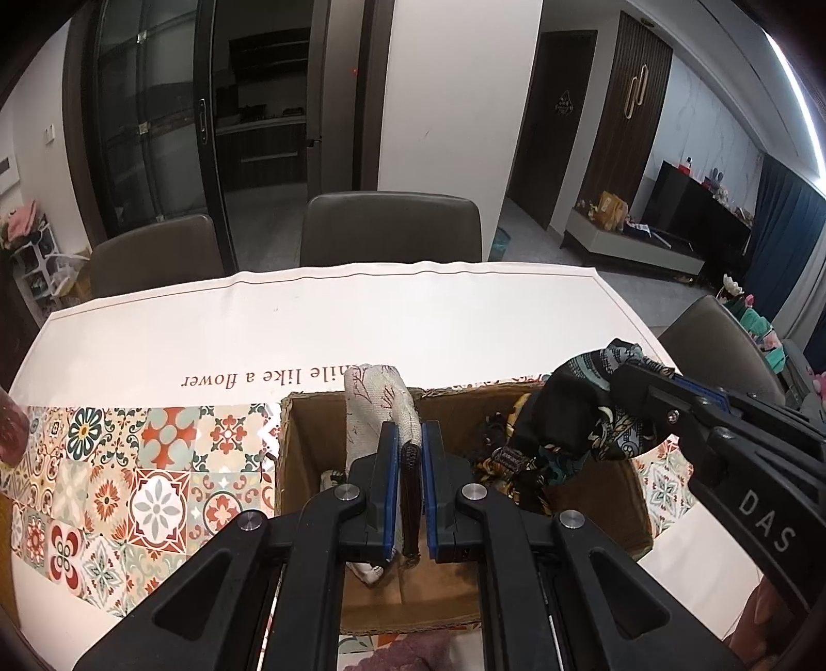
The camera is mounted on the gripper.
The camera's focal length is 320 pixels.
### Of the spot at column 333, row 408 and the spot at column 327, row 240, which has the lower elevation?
the spot at column 327, row 240

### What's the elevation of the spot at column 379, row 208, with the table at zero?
roughly 89 mm

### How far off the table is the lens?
roughly 323 mm

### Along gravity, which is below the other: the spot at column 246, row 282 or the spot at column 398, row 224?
the spot at column 246, row 282

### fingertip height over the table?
roughly 205 mm

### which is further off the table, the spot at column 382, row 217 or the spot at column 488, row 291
the spot at column 382, row 217

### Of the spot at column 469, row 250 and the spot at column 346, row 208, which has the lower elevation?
the spot at column 469, row 250

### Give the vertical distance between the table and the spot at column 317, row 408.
roughly 142 mm

